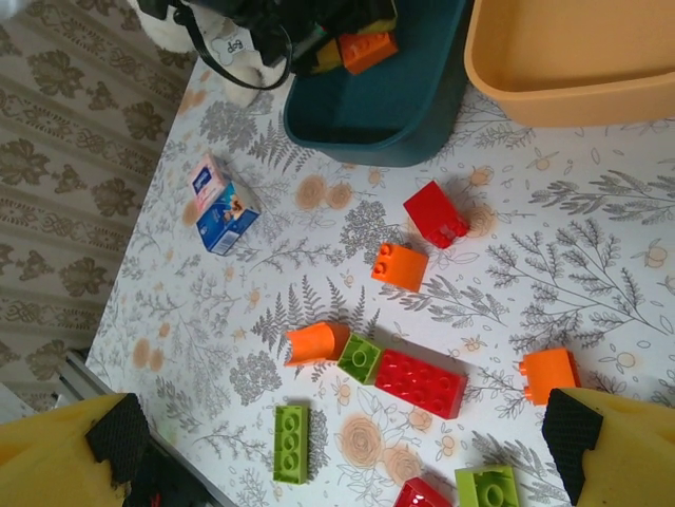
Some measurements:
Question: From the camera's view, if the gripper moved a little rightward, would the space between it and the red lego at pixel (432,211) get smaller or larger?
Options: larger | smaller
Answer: smaller

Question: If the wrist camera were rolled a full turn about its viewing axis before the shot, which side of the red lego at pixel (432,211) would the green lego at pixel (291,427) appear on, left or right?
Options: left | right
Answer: left

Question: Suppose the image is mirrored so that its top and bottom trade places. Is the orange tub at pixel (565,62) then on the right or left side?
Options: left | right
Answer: right

